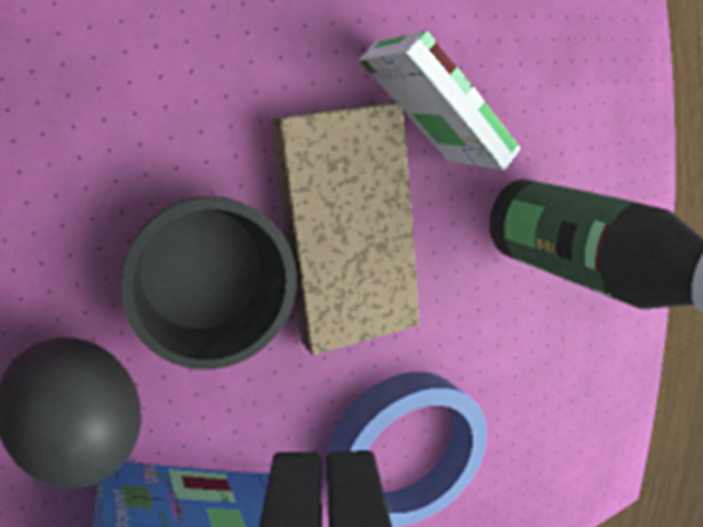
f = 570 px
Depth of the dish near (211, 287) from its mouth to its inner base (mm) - 28 mm
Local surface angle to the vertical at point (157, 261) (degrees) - 90 degrees
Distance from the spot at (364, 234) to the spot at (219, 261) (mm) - 70 mm
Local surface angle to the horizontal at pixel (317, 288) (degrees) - 0 degrees
